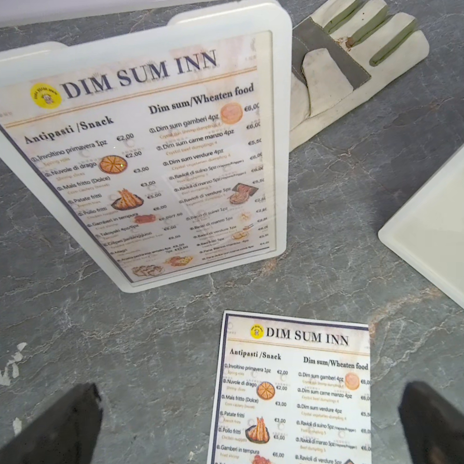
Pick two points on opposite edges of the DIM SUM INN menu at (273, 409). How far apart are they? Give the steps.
Physical size ≈ 14.0 cm
Endpoints: (213, 409), (369, 409)
Size in pixels = 369 − 213 = 156 px
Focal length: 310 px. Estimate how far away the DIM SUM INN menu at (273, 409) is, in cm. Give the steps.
Depth = focal length × physical size / size in pixels = 310 × 14.0 / 156 = 27.8 cm
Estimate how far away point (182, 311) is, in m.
0.31
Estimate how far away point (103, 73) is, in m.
0.15
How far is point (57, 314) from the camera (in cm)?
31.6
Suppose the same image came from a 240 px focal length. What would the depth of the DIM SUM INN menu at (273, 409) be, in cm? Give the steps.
Depth = focal length × physical size / size in pixels = 240 × 14.0 / 156 = 21.5 cm
